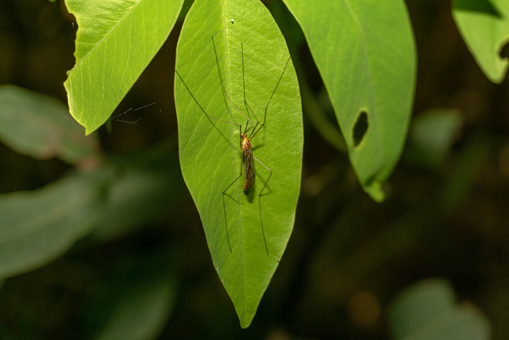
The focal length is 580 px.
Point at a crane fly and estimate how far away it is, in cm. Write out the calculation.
Pixel: (244, 140)
Opposite edges: (213, 37), (266, 253)
Span in the image = √((266 − 213)² + (253 − 37)²) = 222 px
True span ≈ 5.6 cm
Depth = focal length × true span ÷ span in the image = 580 × 5.6 ÷ 222 = 14.6 cm
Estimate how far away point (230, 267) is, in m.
0.14
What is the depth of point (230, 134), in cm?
14.2
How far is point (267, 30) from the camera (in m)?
0.14
